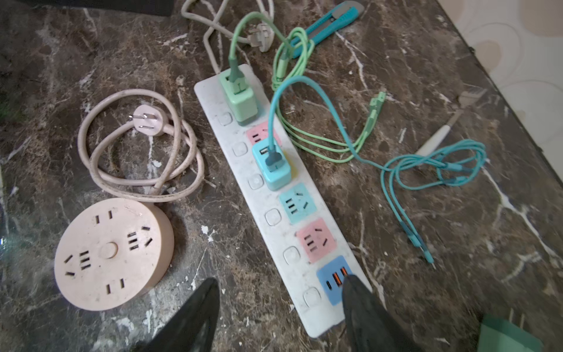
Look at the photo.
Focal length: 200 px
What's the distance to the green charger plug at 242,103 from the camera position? 20.2 centimetres from the camera.
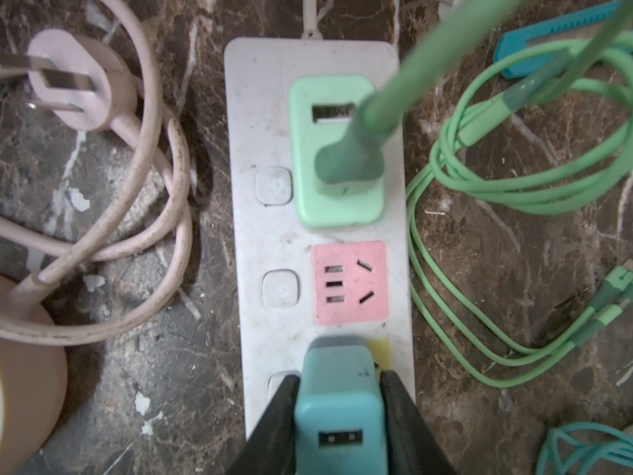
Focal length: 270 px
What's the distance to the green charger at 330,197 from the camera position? 7.2 centimetres from the camera.
